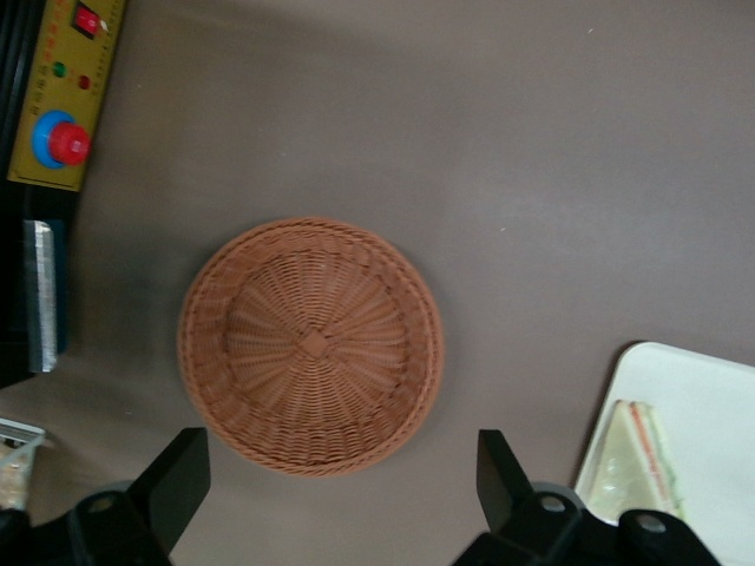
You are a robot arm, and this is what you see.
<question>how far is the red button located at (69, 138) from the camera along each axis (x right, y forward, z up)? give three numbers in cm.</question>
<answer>(-31.3, 45.6, 15.1)</answer>
